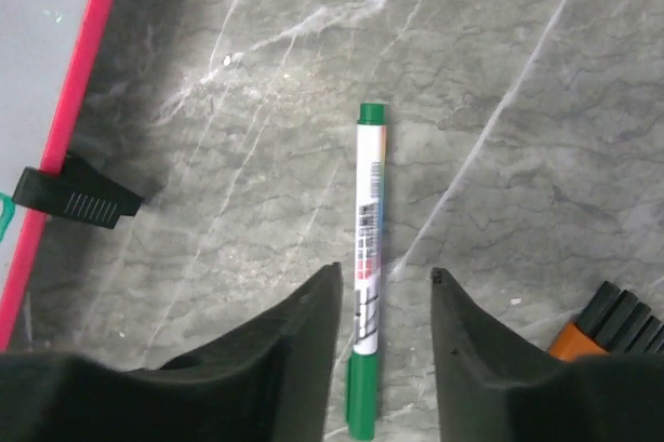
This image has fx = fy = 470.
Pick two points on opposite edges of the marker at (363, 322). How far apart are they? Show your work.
True size ≈ 14.1 cm
Edges: (359, 440), (371, 104)
Size in the image = √((371 - 359)² + (440 - 104)²) = 336 px
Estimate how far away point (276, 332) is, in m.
0.09
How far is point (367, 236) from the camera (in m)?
0.18
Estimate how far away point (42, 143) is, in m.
0.16
